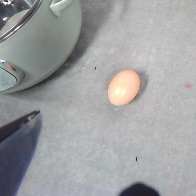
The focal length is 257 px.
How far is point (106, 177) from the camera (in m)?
0.360
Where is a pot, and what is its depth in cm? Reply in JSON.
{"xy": [17, 46], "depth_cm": 34.4}
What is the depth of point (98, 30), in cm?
47.4
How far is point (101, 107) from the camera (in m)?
0.408
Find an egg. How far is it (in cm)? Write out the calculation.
Pixel: (123, 87)
Edges: (123, 70), (123, 104)
Size in the image = 104 - 70 = 34 px
Real size ≈ 5.2 cm
Distance = focal length * real size / size in the image = 257 * 5.2 / 34 = 39.3 cm
